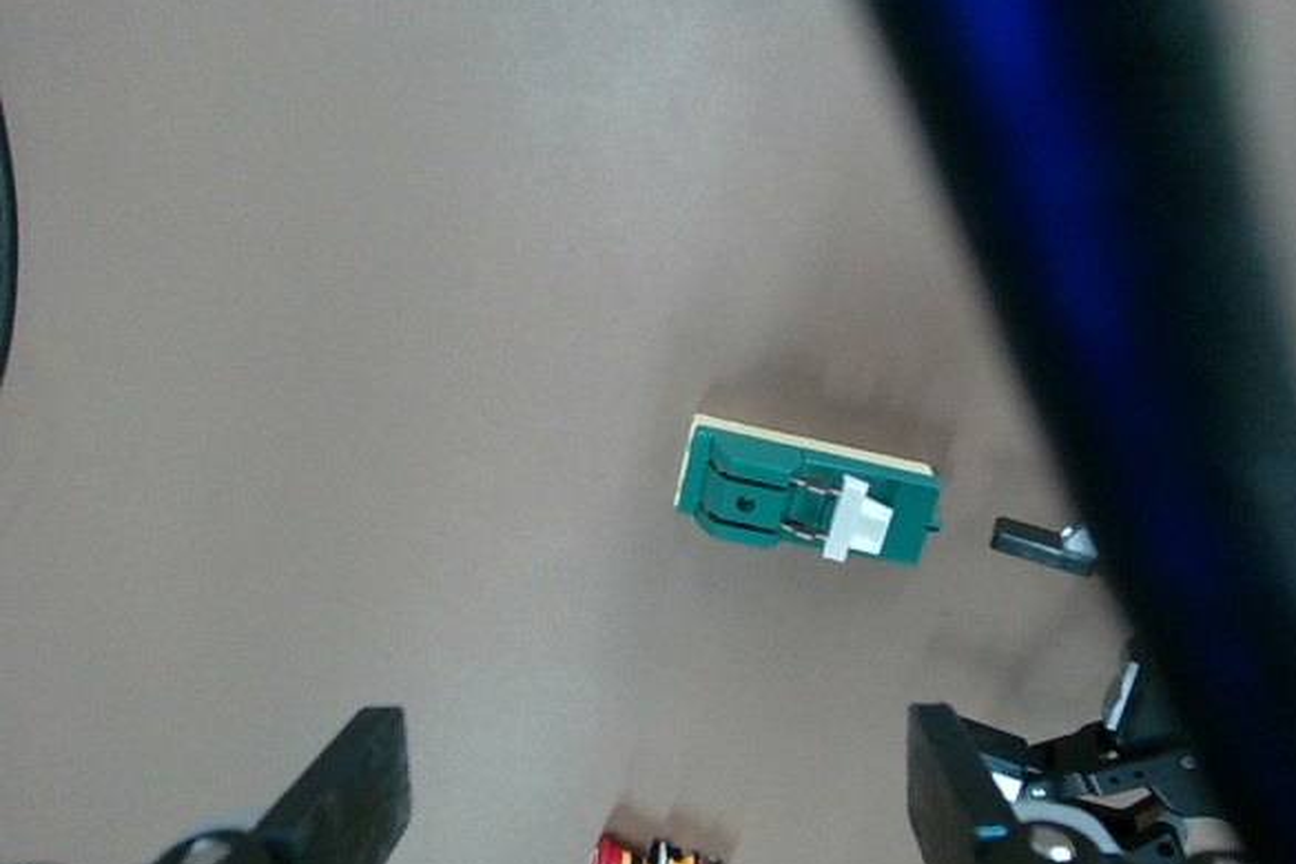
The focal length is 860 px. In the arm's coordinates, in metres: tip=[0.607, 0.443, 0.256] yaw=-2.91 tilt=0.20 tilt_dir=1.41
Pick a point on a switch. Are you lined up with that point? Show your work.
Switch: pixel (803, 499)
Where the gripper would land: (727, 382)
Gap right in the image: about 0.036 m
Gap up in the image: about -0.048 m
Image right, in the arm's axes = (cos(yaw), sin(yaw)) = (cos(-2.91), sin(-2.91)) = (-0.973, -0.230)
Image up, in the arm's axes = (-sin(yaw), cos(yaw)) = (0.230, -0.973)
Move = gap right * image right + gap up * image up = 0.036 * (-0.973, -0.230) + (-0.048) * (0.230, -0.973) = (-0.046, 0.038) m
Goal = tip + move = (0.607, 0.443) + (-0.046, 0.038) = (0.561, 0.481) m
Length of the move = sqrt((-0.046)^2 + 0.038^2) = 0.060 m
Lined up (within 0.02 m)? 0.060 >= 0.02, so no
